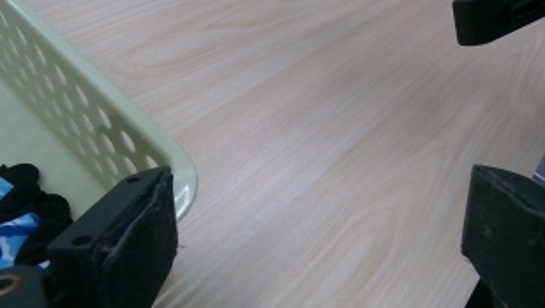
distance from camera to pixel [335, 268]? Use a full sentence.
Along the camera's viewing axis, pixel [335, 268] is 206 mm out.

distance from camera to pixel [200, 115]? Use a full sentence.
Along the camera's viewing axis, pixel [200, 115] is 252 mm out.

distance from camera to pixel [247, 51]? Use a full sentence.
Along the camera's viewing axis, pixel [247, 51] is 298 mm out.

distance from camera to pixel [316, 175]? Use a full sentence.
Along the camera's viewing axis, pixel [316, 175] is 240 mm out.

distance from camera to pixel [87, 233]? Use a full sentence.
Along the camera's viewing axis, pixel [87, 233] is 66 mm out.

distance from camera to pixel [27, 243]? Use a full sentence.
Along the camera's viewing axis, pixel [27, 243] is 163 mm out.

